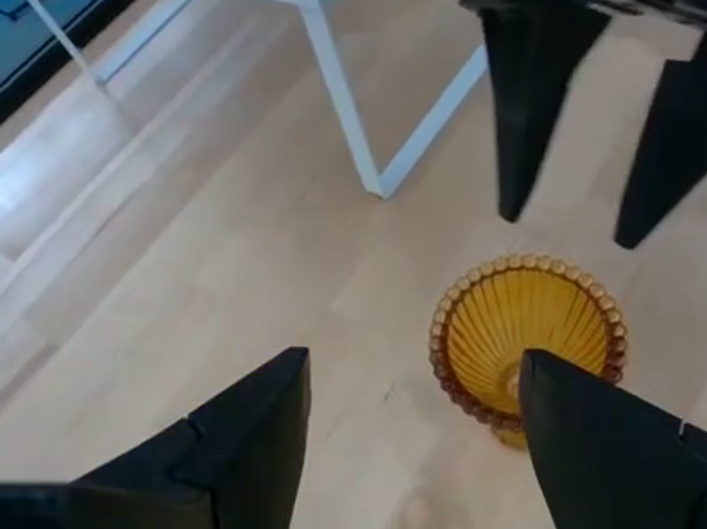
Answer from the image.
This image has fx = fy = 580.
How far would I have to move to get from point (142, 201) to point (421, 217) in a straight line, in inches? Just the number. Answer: 8.1
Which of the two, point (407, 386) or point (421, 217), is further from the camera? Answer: point (421, 217)
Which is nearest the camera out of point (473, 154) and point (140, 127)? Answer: point (473, 154)
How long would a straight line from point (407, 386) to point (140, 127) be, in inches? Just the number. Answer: 12.2
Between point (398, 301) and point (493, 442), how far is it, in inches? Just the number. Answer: 3.7
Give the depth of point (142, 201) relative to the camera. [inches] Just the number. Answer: 16.6
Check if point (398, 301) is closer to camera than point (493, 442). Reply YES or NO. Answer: NO
